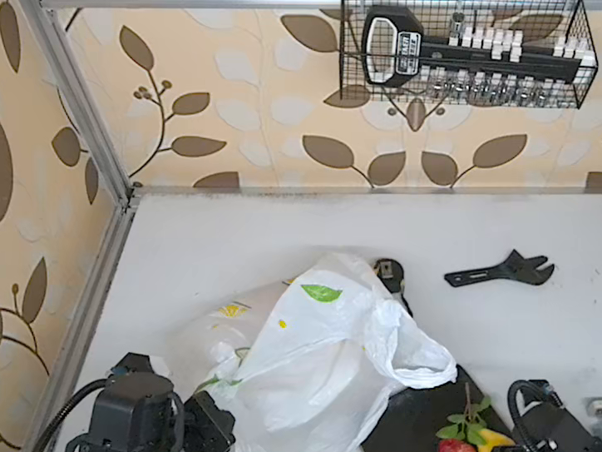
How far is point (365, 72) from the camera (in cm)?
89.9
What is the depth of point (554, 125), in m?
1.143
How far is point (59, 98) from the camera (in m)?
1.063
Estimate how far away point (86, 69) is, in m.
1.065
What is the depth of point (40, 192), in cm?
99.5
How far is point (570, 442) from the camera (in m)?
0.638
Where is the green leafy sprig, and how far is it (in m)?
(469, 424), 0.858 m
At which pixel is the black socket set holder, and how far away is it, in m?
(397, 47), 0.855 m
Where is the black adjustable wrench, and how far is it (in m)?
(534, 270), 1.095 m
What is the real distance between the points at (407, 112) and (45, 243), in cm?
65.9
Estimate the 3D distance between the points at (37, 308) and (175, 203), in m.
0.334
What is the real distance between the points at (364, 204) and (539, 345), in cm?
43.1
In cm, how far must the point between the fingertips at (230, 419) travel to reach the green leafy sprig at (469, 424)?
33.3
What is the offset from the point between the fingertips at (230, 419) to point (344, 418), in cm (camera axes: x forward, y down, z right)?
16.6, 4.3, 12.6
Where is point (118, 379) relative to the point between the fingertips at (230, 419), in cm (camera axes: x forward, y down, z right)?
-19.7, -8.8, -5.0
